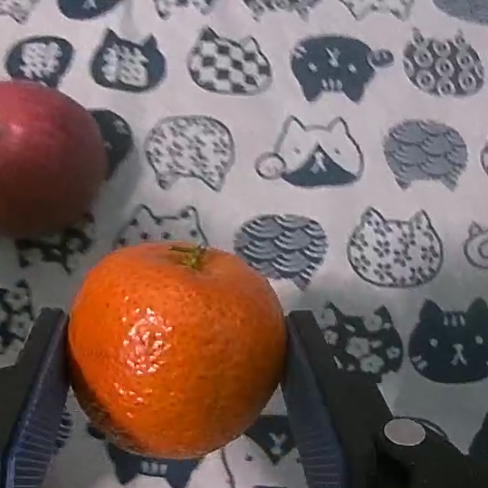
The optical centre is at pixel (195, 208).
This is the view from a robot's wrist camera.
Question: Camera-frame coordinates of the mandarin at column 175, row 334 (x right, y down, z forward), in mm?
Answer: (0, 26, 97)

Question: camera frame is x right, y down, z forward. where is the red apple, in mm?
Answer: (-59, -13, 210)

